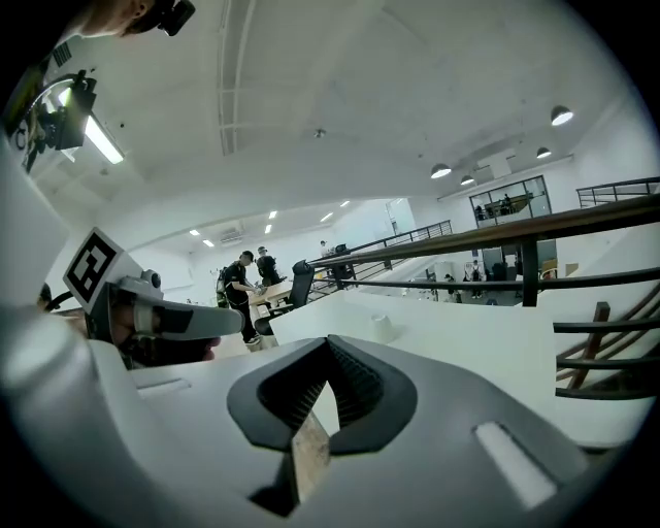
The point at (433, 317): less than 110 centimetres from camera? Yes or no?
Yes

